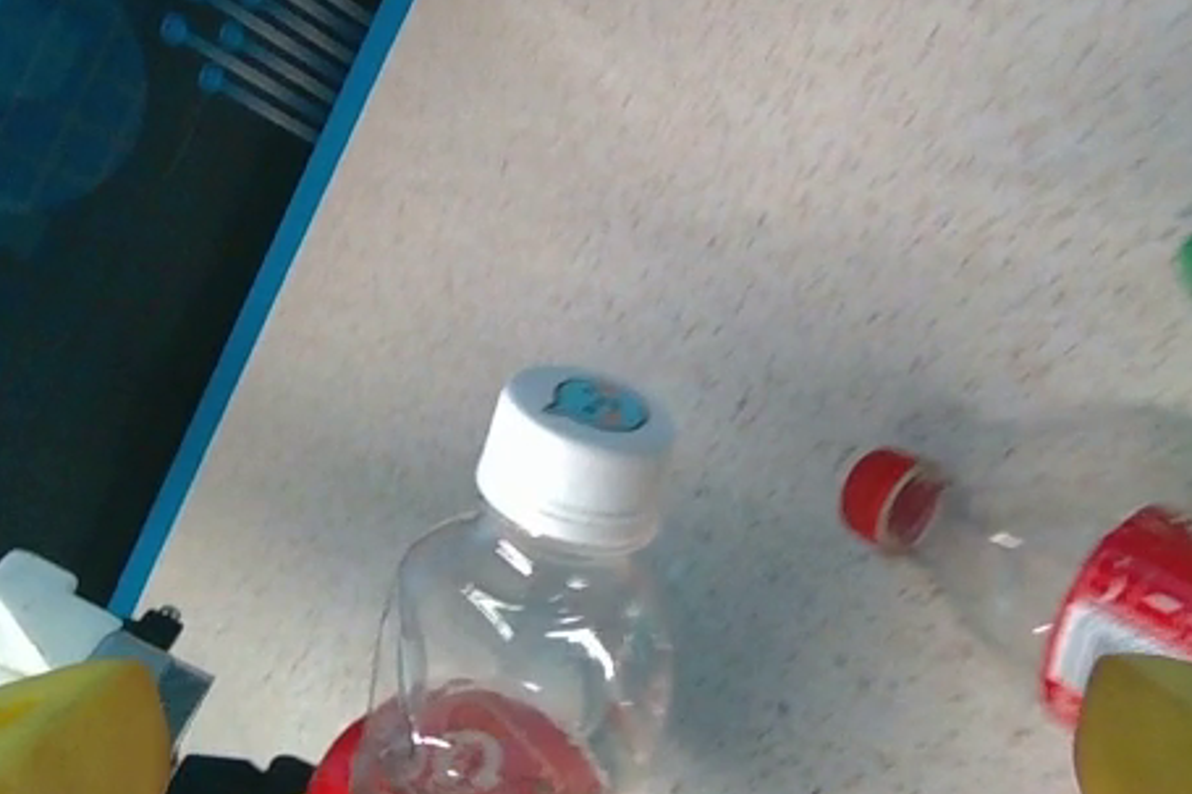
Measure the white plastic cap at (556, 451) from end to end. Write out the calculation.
Real size ≈ 3.0 cm
Endpoints: (488, 437), (662, 474)
Size in the image = √((662 - 488)² + (474 - 437)²) = 178 px
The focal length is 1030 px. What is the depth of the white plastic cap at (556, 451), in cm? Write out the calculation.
Depth = focal length · real size / size in the image = 1030 · 3.0 / 178 = 17.4 cm
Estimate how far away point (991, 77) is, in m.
0.387
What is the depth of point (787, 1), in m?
0.486
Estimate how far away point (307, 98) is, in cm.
82.3
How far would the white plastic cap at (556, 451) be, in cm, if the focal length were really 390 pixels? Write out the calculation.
Depth = focal length · real size / size in the image = 390 · 3.0 / 178 = 6.6 cm
